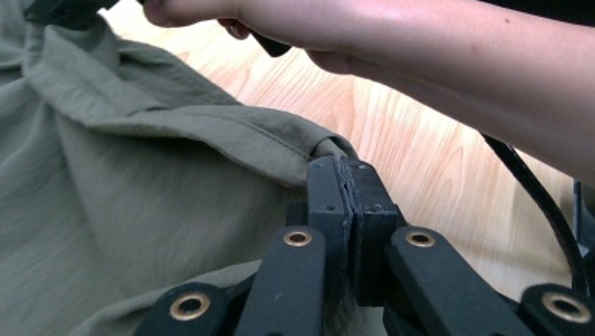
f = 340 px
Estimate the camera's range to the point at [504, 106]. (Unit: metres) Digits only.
0.147
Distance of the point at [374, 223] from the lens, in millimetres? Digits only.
80
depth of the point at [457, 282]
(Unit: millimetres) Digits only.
60
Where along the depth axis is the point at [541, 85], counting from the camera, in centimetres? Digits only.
13.5
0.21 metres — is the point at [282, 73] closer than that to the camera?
no
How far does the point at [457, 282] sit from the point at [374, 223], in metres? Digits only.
0.024
